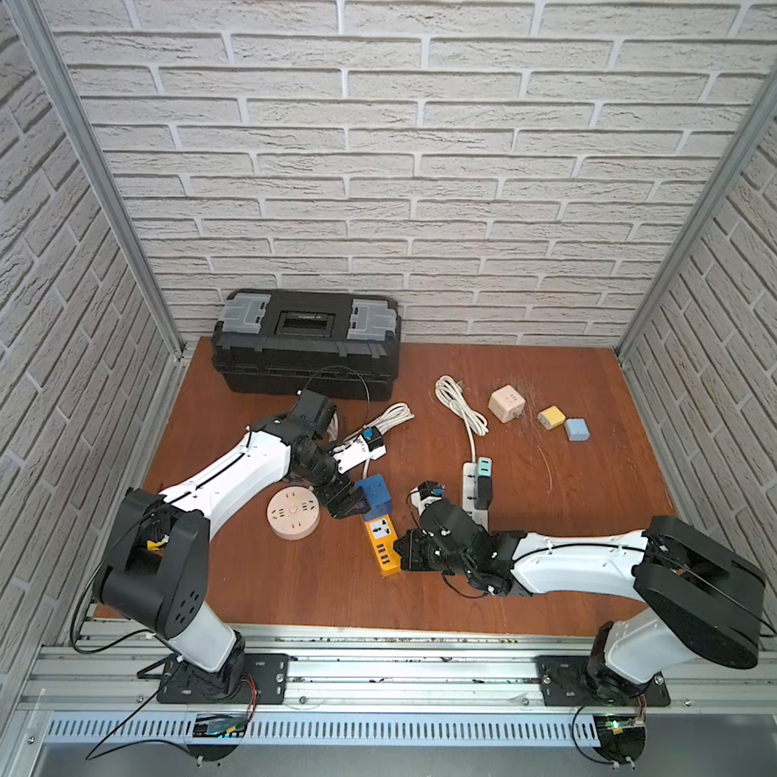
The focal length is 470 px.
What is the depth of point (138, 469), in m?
1.06
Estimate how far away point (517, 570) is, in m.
0.61
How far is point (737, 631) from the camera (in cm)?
43.6
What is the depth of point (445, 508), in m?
0.69
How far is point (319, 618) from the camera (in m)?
0.82
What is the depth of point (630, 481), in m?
1.00
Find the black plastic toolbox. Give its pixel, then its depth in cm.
(326, 345), 99.8 cm
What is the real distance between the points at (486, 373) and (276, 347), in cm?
52.8
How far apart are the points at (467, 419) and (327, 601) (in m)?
0.48
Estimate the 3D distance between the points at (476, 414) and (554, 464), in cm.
19.7
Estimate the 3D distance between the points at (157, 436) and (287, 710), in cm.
63.9
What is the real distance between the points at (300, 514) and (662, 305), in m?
0.96
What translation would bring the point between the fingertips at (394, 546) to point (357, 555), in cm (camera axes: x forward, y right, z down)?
2.7, -6.9, 2.5
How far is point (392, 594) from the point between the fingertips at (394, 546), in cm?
8.2
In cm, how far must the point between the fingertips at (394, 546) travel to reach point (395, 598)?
8.9
